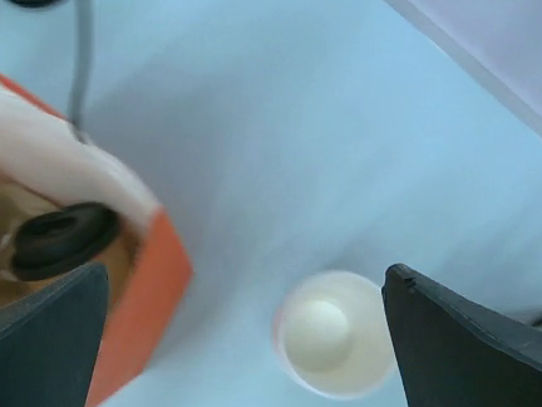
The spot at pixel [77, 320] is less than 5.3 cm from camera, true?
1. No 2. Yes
1.
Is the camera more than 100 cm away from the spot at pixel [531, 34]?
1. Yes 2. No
2.
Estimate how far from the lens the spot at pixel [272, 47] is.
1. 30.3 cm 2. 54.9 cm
2.
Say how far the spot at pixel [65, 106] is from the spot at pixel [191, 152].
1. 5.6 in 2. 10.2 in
1.
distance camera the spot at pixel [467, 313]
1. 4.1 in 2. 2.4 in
1.
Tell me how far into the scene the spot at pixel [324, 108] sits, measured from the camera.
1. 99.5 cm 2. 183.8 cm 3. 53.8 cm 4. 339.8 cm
3.
